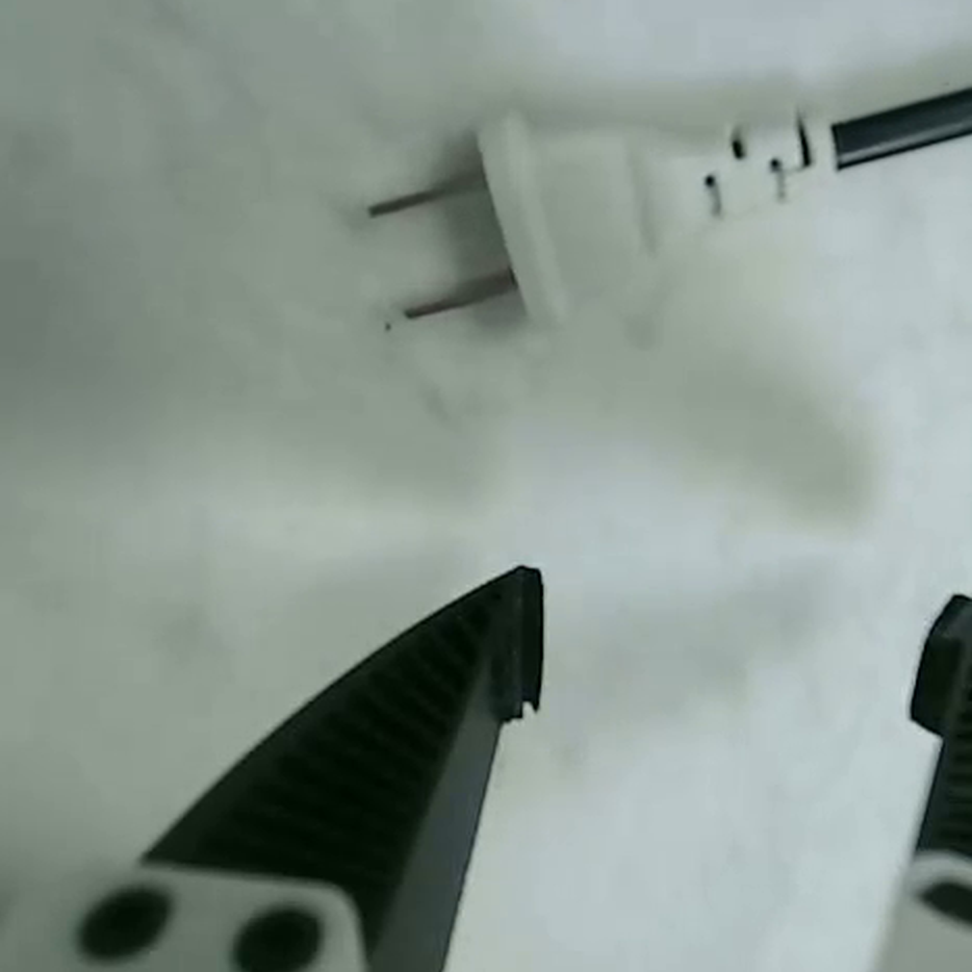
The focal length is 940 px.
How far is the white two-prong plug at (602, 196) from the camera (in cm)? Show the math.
Actual span ≈ 2.3 cm
Endpoints: (602, 127), (603, 308)
Apparent span = sqrt((603 - 602)^2 + (308 - 127)^2) = 181 px
Depth = focal length * actual span / apparent span = 940 * 2.3 / 181 = 11.9 cm
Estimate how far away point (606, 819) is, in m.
0.17
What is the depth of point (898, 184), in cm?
12.0
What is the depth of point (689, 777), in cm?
16.1
